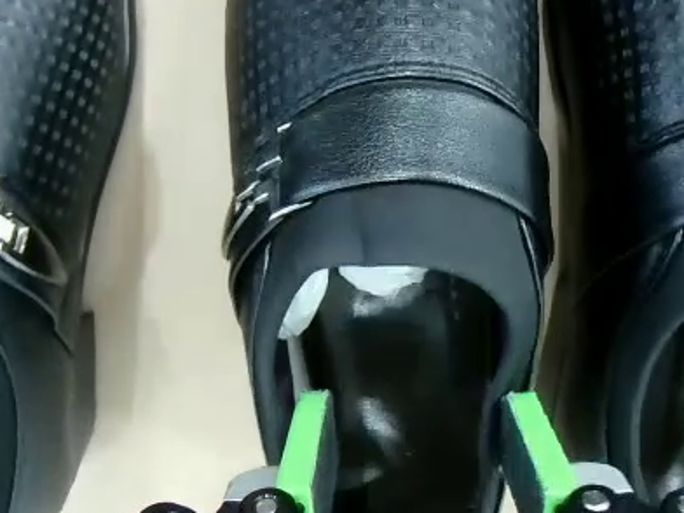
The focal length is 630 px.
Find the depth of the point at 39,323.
161mm

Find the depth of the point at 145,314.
227mm

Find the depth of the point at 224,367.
234mm

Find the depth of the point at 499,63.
137mm

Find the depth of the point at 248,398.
237mm

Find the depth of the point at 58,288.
167mm

